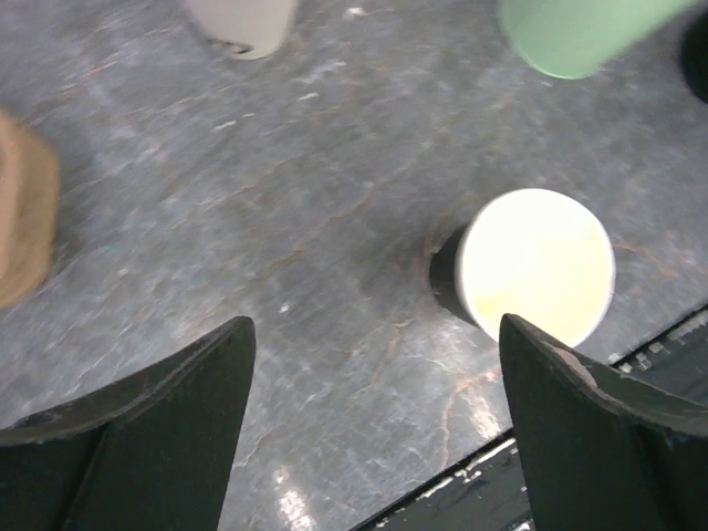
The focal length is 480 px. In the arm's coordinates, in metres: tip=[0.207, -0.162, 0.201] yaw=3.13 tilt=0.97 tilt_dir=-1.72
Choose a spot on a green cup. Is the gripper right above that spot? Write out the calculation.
Green cup: at (568, 33)
Spot straight below the gripper: (323, 313)
Error right in the picture ≈ 0.165 m
Error up in the picture ≈ 0.194 m
Picture right, in the arm's axes = (cos(yaw), sin(yaw)) = (cos(3.13), sin(3.13)) = (-1.000, 0.012)
Picture up, in the arm's axes = (-sin(yaw), cos(yaw)) = (-0.012, -1.000)
Move = error right × picture right + error up × picture up = 0.165 × (-1.000, 0.012) + 0.194 × (-0.012, -1.000) = (-0.167, -0.192) m
Goal = tip + move = (0.207, -0.162) + (-0.167, -0.192) = (0.040, -0.354) m
Length of the move = √((-0.167)² + (-0.192)²) = 0.254 m
Lined up (within 0.02 m)? 0.254 ≥ 0.02, so no
